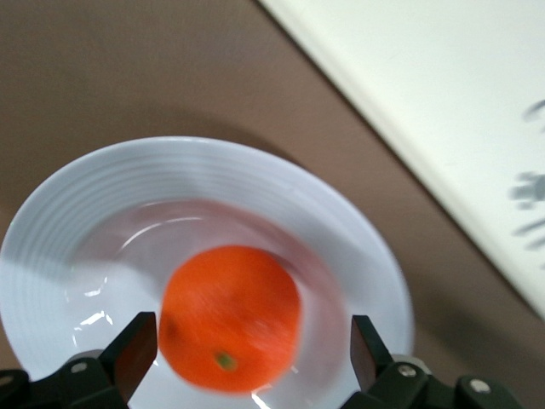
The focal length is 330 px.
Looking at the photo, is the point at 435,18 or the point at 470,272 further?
the point at 470,272

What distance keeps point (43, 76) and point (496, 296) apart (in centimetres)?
26.2

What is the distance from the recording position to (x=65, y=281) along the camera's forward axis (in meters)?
0.180

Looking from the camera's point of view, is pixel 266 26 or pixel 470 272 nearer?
pixel 266 26

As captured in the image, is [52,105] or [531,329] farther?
[531,329]

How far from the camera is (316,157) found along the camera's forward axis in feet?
0.537

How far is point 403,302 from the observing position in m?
0.159

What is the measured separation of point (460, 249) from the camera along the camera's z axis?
0.174m

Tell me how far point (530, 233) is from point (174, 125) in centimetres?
18.6

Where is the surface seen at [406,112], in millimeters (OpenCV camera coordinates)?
(60, -44, 150)

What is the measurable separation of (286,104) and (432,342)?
16.1 cm

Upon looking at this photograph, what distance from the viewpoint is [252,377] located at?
0.157m

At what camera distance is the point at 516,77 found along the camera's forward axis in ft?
0.464

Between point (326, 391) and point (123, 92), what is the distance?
0.651 ft

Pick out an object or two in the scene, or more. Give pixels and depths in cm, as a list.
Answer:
- plate (214, 175): 14.9 cm

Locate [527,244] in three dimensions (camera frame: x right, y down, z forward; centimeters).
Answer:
(12.9, 1.8, 16.7)

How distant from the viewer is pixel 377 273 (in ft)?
0.521

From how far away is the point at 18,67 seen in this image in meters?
0.158
